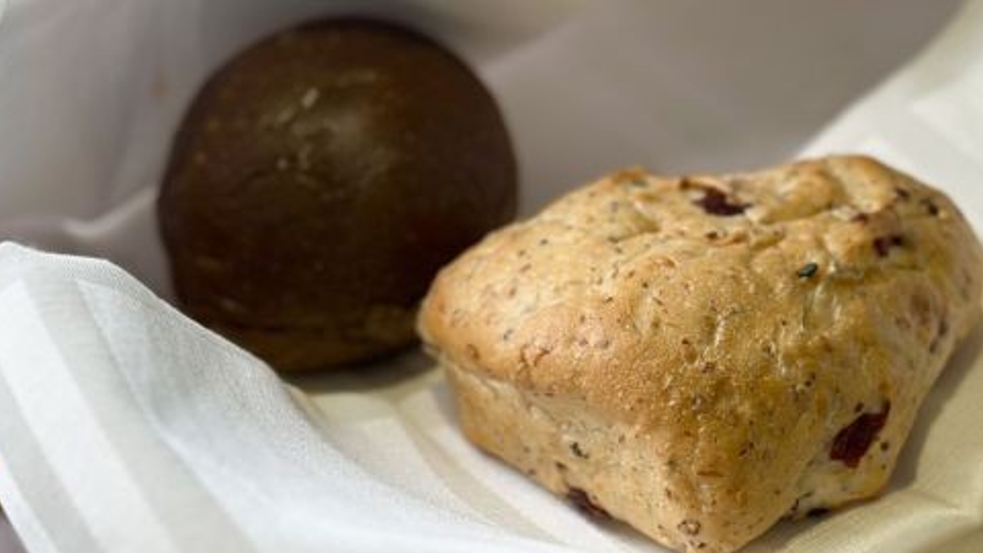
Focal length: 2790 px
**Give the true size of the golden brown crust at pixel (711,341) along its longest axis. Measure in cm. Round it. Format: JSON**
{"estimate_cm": 9}

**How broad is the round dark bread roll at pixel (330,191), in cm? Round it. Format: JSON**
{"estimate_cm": 7}

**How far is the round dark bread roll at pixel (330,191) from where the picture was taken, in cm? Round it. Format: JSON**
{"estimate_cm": 49}

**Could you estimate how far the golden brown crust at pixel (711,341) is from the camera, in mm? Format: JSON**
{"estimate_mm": 443}

